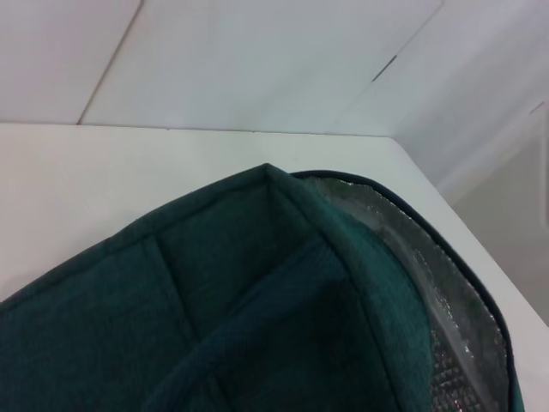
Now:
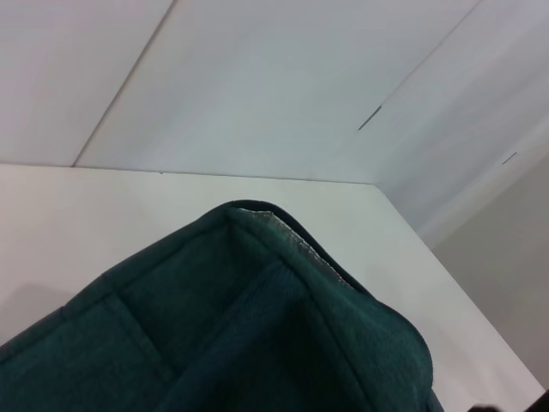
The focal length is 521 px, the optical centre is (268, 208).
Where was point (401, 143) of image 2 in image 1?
[417, 95]
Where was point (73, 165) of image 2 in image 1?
[78, 122]
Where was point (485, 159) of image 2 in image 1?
[508, 109]
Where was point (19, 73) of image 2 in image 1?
[16, 30]
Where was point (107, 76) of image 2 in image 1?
[106, 32]
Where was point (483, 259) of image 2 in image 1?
[505, 212]
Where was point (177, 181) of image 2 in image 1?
[185, 137]
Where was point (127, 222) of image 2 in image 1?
[133, 179]
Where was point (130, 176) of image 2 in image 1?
[137, 133]
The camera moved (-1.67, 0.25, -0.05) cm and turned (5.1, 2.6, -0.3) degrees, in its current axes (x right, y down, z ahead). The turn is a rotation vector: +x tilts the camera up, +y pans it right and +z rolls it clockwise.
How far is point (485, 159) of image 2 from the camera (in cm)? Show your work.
Same point in image 1: (508, 109)
Lens distortion: small
With the camera's turn undone = (508, 109) rotated by (-5.1, -2.6, 0.3) degrees = (477, 159)
Disparity in x = 477 - 485 = -8 px, too small to triangulate
Depth by eye ≈ 113.4 cm
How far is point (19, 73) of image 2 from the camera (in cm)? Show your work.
Same point in image 1: (16, 30)
Lens distortion: small
With the camera's turn undone = (16, 30) rotated by (-5.1, -2.6, 0.3) degrees = (-6, 76)
Disparity in x = -6 - 19 = -25 px
Pixels from centre = -6 - 268 = -274 px
Depth = (focal length * move right - pixels from centre * move ahead) / disparity = (521 * (-1.67) - (-274) * (-0.05)) / (-25) = (-870.07 - 13.7) / (-25) = -883.77 / (-25) = 35.4 cm
